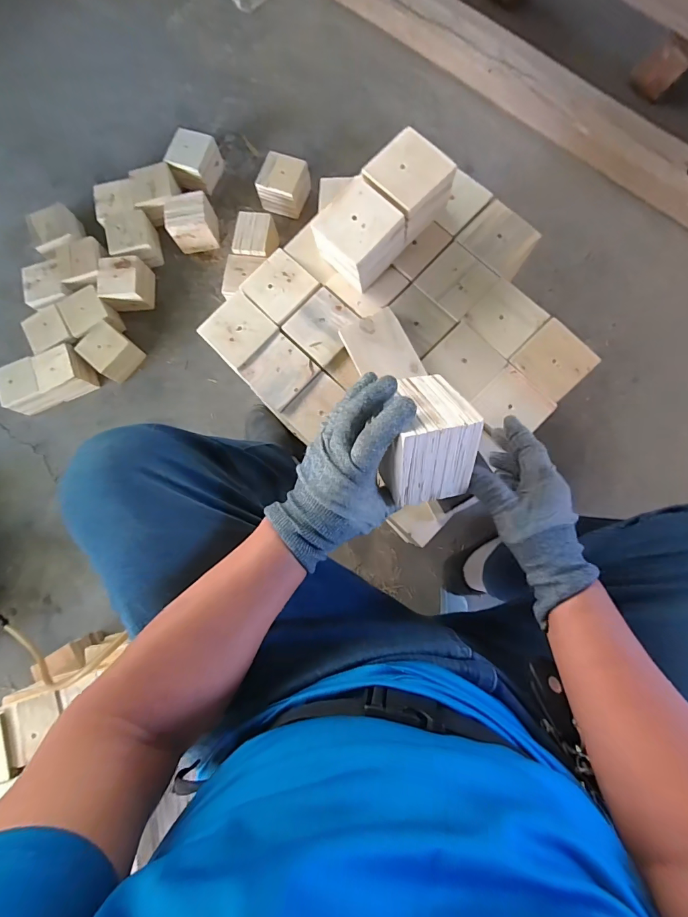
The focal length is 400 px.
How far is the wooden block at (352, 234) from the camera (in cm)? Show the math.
Endpoints: (389, 201), (330, 265)
Actual size: about 12.2 cm
Apparent size = sqrt((389 - 330)^2 + (265 - 201)^2) = 87 px
Distance from the camera = focal length * actual size / apparent size = 400 * 12.2 / 87 = 56.1 cm
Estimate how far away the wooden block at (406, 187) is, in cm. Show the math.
Endpoints: (410, 127), (405, 244)
Actual size: about 16.5 cm
Apparent size = sqrt((410 - 405)^2 + (244 - 127)^2) = 117 px
Distance from the camera = focal length * actual size / apparent size = 400 * 16.5 / 117 = 56.4 cm
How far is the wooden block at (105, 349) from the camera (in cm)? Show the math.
Endpoints: (86, 333), (132, 374)
Actual size: about 14.0 cm
Apparent size = sqrt((132 - 86)^2 + (374 - 333)^2) = 62 px
Distance from the camera = focal length * actual size / apparent size = 400 * 14.0 / 62 = 90.3 cm
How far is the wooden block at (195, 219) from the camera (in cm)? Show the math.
Endpoints: (191, 192), (191, 254)
Actual size: about 14.5 cm
Apparent size = 254 - 192 = 62 px
Distance from the camera = focal length * actual size / apparent size = 400 * 14.5 / 62 = 93.5 cm
